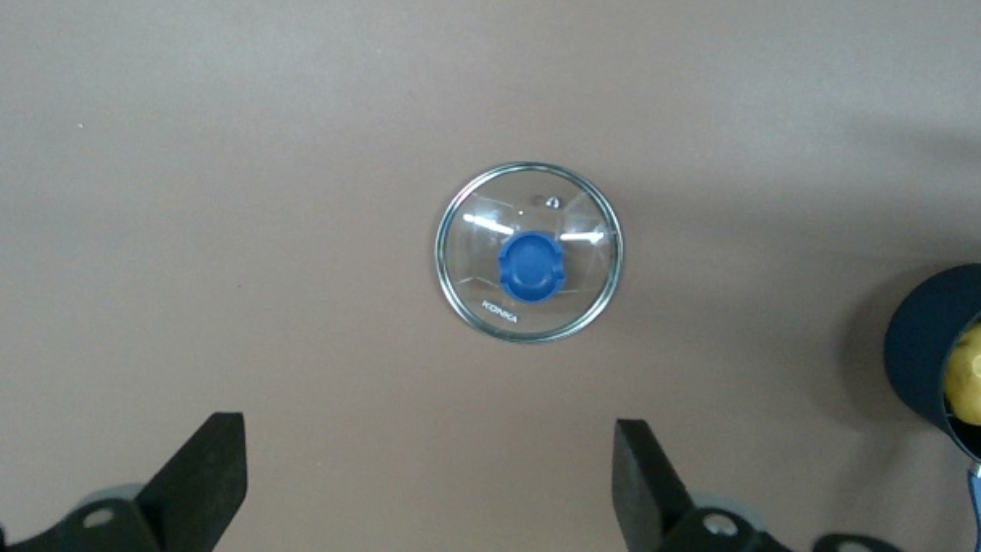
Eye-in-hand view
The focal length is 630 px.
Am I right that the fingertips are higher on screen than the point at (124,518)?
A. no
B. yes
B
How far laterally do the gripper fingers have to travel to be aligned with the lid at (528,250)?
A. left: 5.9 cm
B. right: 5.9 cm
B
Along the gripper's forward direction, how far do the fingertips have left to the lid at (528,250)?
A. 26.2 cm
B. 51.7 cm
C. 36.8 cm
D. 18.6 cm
C
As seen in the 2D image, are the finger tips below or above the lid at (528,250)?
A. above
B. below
B
